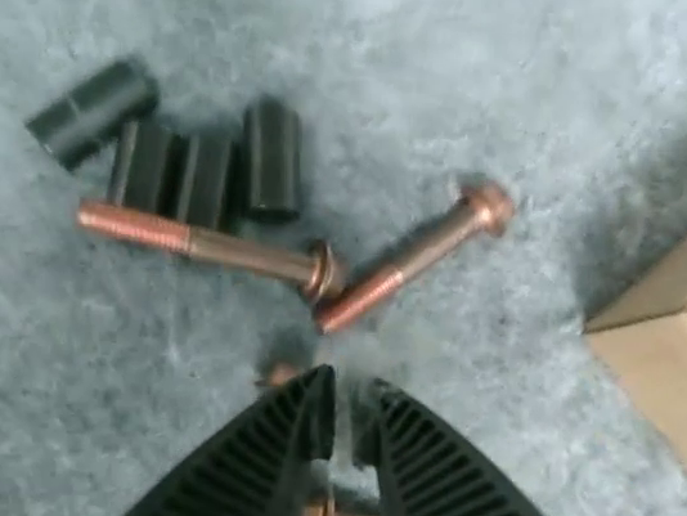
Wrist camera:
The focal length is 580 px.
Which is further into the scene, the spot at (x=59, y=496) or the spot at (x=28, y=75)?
the spot at (x=28, y=75)
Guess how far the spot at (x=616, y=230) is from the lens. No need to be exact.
about 20 centimetres
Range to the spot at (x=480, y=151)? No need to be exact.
about 20 centimetres
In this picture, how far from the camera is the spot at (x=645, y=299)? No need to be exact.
about 17 centimetres
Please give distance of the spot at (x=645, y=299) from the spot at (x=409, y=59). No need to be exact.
about 11 centimetres
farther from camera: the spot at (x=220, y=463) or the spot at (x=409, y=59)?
the spot at (x=409, y=59)
